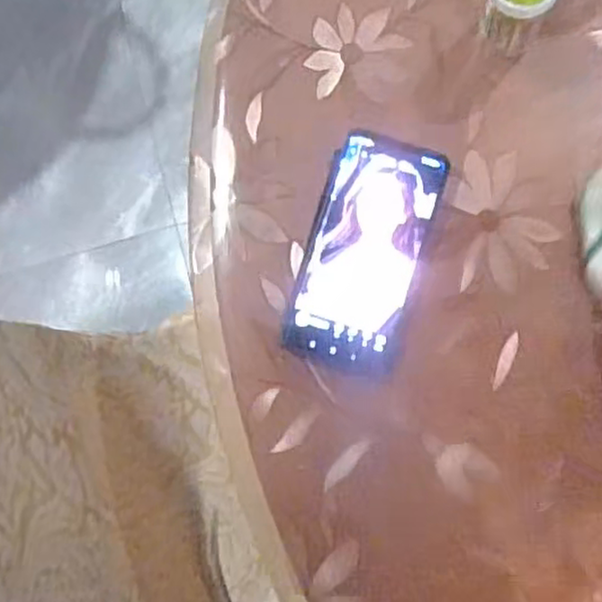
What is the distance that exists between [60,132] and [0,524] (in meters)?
1.02

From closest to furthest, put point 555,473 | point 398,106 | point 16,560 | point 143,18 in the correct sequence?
1. point 555,473
2. point 398,106
3. point 16,560
4. point 143,18

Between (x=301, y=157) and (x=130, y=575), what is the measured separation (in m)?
0.43

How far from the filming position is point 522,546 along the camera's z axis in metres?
0.47

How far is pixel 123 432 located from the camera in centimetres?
79.0

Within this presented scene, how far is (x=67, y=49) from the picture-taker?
1.42 metres

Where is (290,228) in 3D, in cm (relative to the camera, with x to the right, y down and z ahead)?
(-0.7, -5.4, 52.4)

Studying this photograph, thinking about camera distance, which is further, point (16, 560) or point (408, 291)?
point (16, 560)

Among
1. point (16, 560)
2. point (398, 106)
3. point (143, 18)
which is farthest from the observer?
point (143, 18)

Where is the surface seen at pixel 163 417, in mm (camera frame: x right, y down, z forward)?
(-158, 135, 843)

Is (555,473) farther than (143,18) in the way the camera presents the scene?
No

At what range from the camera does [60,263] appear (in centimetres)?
137.9

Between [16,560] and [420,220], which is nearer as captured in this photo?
[420,220]

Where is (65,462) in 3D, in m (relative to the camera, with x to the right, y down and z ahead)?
(-0.219, 0.151, 0.690)

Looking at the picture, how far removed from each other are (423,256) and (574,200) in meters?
0.11

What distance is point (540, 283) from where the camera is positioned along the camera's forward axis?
485 mm

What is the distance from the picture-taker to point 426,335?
49.3 centimetres

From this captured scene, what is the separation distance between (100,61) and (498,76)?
3.555 feet

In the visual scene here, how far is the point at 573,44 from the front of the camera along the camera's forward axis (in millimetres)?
505

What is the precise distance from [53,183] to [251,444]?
3.456 ft

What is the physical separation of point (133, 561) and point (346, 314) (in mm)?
380

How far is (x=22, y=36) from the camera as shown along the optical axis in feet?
4.65

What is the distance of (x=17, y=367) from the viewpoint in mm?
688
